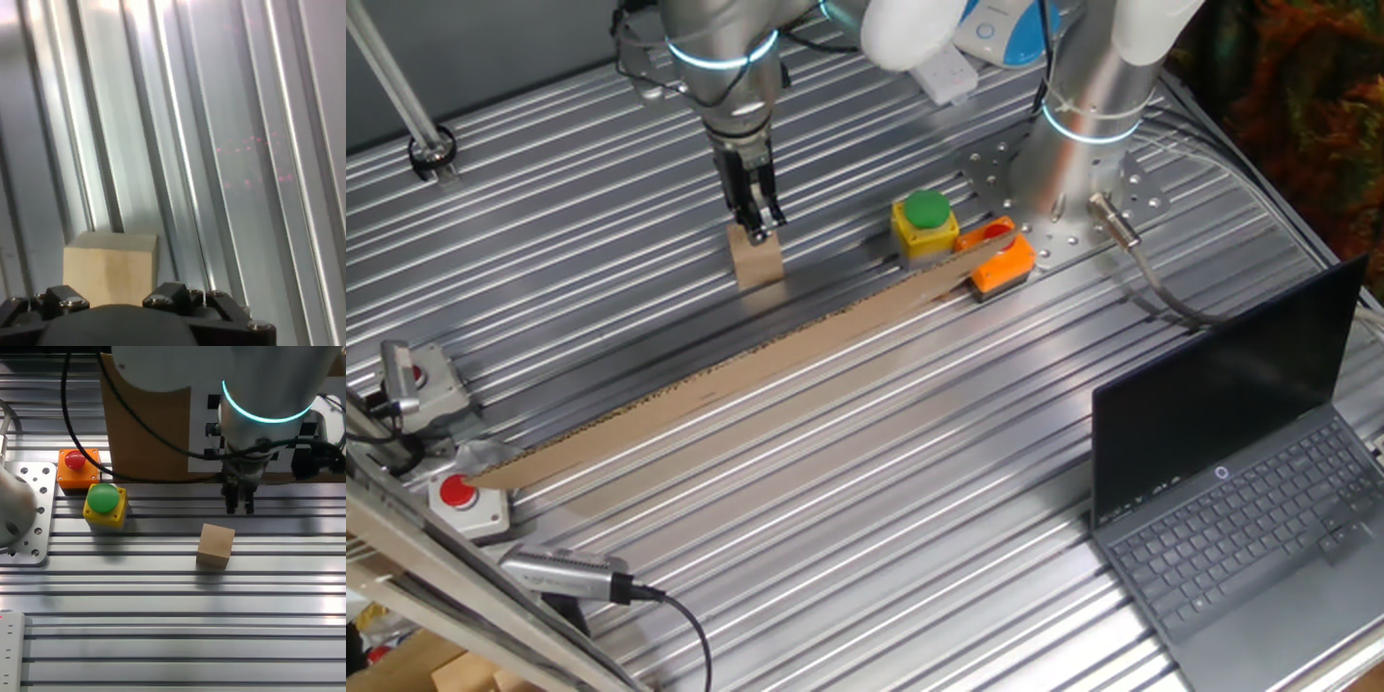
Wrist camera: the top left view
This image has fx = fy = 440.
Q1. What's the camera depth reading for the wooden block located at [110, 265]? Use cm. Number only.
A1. 28.0

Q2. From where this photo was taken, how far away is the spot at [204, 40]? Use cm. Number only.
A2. 33.4

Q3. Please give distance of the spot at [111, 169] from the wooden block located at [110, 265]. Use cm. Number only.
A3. 8.5

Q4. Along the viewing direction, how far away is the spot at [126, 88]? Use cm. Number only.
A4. 33.6

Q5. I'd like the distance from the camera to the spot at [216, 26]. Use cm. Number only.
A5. 33.3

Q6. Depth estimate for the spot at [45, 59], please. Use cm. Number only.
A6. 33.5

